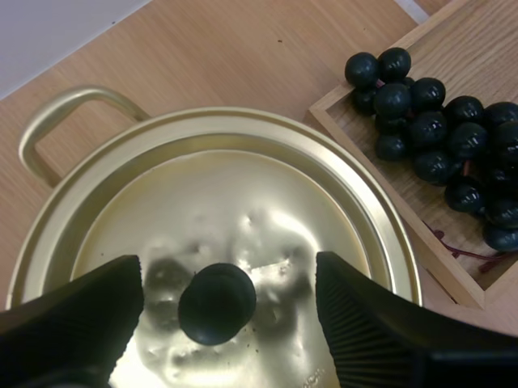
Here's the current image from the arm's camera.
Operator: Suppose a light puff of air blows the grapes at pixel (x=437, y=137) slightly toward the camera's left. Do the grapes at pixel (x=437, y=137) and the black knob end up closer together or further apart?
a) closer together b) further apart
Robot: a
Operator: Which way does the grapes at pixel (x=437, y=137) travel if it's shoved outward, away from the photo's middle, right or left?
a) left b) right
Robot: b
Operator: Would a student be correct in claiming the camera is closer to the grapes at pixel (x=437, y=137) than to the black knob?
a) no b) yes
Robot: a
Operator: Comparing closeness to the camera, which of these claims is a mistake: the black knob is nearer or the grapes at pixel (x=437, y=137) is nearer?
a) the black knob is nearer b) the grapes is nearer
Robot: b
